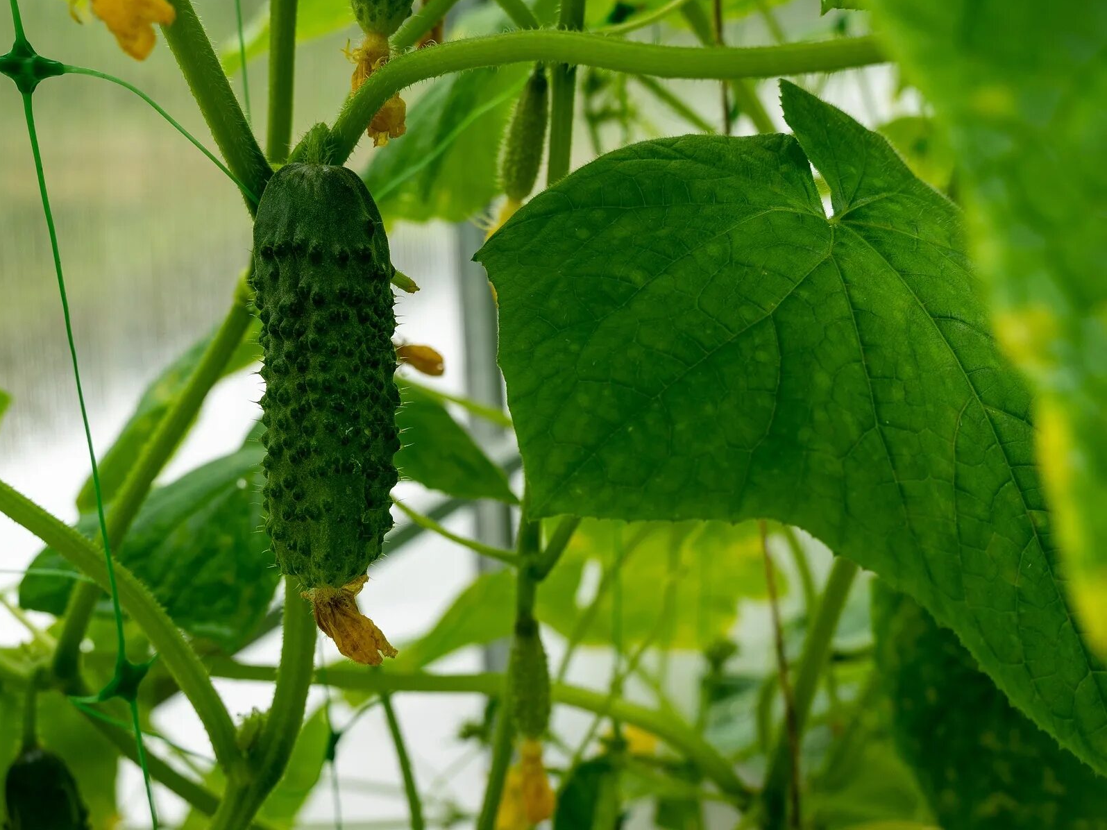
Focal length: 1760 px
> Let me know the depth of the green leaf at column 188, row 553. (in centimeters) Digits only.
53.0
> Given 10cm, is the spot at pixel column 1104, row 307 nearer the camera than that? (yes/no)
no
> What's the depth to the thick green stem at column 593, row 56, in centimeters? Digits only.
38.6
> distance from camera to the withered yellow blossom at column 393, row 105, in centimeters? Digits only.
41.7
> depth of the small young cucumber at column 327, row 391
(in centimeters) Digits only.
37.7
